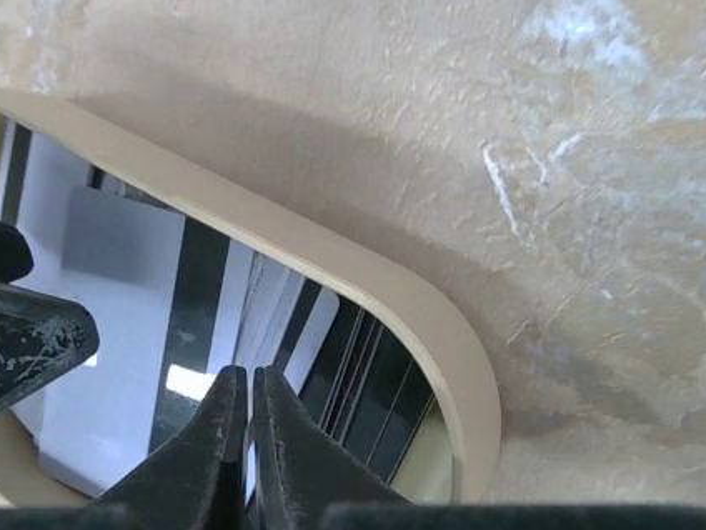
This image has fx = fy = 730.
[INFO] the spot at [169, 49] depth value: 20.1 cm
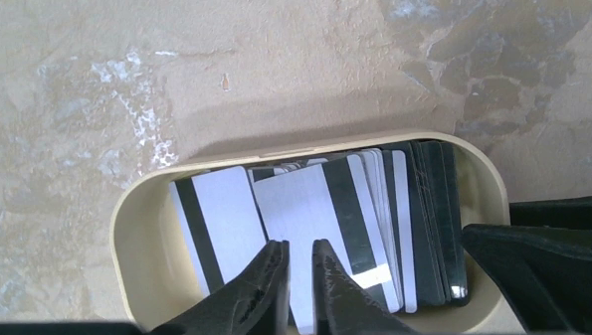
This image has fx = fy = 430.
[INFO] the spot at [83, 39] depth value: 24.4 cm
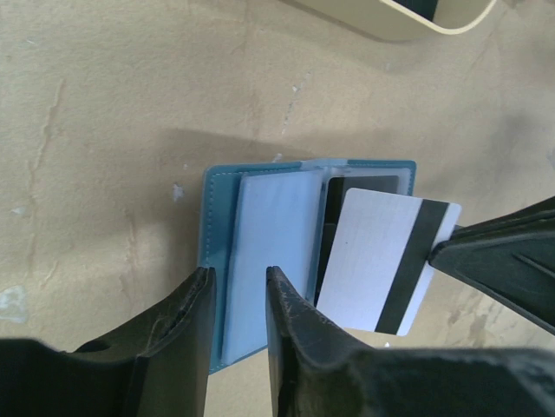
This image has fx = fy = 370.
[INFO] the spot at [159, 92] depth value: 15.8 cm
